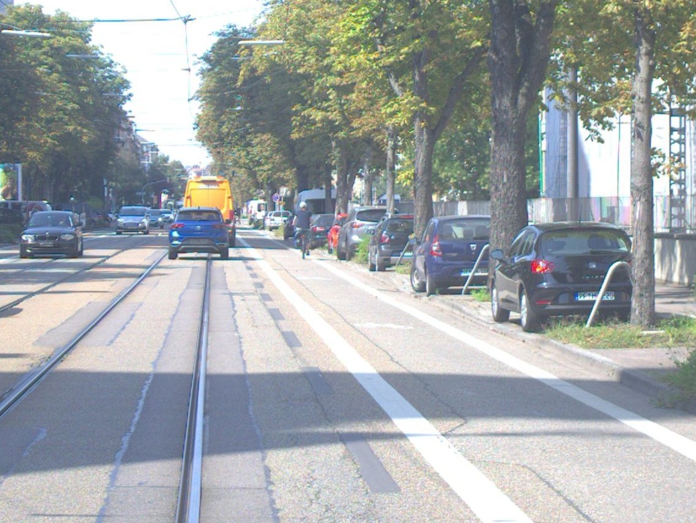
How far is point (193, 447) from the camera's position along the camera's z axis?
13485mm

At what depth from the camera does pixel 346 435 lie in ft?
46.5

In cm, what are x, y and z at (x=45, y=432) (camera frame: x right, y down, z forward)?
(-205, 115, 1422)

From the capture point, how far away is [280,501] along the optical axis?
36.2ft

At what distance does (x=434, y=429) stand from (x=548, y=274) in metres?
13.1

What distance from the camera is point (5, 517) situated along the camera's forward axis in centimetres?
1035

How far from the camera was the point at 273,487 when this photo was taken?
11714 mm

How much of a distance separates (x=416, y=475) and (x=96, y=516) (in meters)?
2.31

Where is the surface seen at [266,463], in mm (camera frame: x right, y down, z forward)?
(-493, 1205, 12665)

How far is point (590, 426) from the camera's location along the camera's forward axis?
617 inches

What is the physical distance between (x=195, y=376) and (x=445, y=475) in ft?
23.7

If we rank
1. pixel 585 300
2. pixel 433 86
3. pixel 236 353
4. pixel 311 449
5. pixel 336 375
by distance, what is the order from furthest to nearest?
pixel 433 86 > pixel 585 300 > pixel 236 353 > pixel 336 375 > pixel 311 449

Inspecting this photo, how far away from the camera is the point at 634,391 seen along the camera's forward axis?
19.5 m

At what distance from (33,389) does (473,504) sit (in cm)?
763

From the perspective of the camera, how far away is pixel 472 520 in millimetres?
10431

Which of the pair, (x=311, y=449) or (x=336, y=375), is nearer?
(x=311, y=449)

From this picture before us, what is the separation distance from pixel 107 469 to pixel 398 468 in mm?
1724

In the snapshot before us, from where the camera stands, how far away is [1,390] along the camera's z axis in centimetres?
1746

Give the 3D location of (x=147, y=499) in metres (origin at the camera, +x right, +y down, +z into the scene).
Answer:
(-1.05, 1.24, 11.02)

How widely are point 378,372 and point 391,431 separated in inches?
212

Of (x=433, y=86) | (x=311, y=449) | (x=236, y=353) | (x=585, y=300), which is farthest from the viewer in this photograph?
(x=433, y=86)

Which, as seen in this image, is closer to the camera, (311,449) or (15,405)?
(311,449)

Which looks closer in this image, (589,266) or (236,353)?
(236,353)
